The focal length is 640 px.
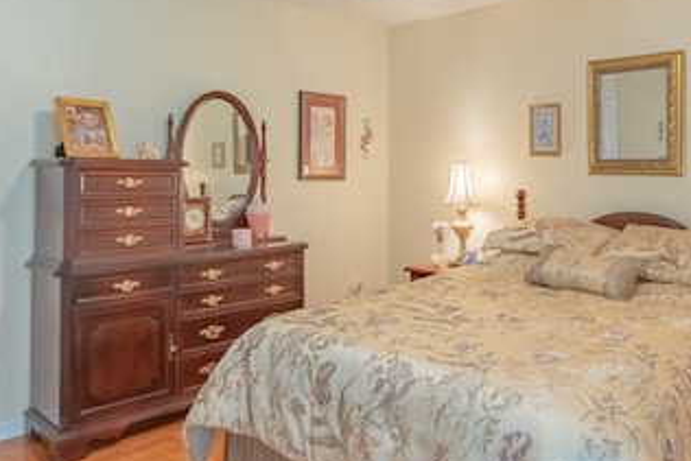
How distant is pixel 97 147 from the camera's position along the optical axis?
3.47m

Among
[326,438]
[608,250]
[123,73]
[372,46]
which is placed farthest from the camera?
[372,46]

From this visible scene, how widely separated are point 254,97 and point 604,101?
2.21 m

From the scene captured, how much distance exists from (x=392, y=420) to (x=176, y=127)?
259 cm

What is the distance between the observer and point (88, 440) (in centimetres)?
329

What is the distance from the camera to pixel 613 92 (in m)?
3.48

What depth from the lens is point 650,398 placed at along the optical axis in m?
1.73

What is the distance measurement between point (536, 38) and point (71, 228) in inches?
111

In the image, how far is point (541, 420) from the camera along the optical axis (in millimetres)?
1568

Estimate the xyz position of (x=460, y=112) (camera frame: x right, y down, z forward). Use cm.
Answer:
(82, -84, 440)

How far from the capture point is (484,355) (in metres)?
1.98

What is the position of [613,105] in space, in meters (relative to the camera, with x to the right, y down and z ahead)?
(1.57, -0.73, 3.49)

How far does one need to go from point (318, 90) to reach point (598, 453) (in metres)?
3.50

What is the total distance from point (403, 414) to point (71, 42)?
277 centimetres

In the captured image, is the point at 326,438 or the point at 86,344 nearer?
the point at 326,438

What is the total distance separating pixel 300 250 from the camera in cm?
397

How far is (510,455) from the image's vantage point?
1.58m

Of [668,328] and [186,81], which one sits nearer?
[668,328]

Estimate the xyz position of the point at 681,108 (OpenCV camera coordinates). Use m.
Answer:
(1.82, -0.66, 3.19)

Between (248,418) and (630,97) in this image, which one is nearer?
(248,418)

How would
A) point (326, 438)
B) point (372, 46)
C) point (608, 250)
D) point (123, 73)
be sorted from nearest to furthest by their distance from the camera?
point (326, 438) < point (608, 250) < point (123, 73) < point (372, 46)

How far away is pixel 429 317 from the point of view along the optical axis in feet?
8.11

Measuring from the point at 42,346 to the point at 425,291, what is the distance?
1900 millimetres
